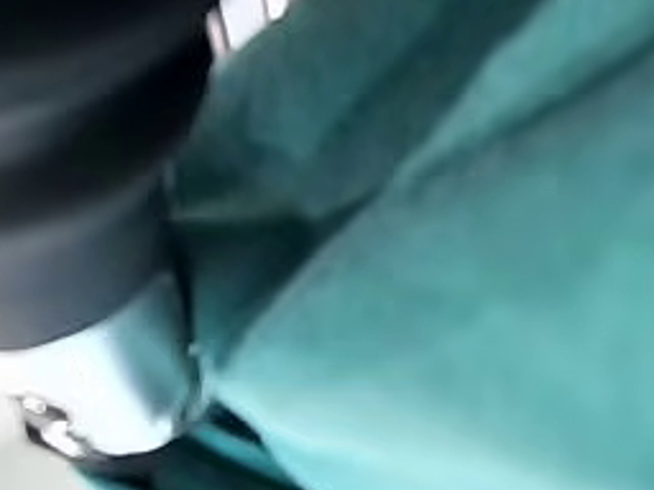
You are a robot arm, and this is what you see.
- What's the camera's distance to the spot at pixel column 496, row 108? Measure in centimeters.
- 8.1 cm
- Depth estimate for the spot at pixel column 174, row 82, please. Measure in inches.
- 2.8 in
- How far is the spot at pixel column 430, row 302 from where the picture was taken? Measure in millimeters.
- 82 mm
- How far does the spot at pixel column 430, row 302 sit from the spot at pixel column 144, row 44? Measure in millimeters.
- 38 mm
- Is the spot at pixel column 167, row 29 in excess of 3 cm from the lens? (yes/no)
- yes
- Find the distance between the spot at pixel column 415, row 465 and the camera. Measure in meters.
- 0.089 m
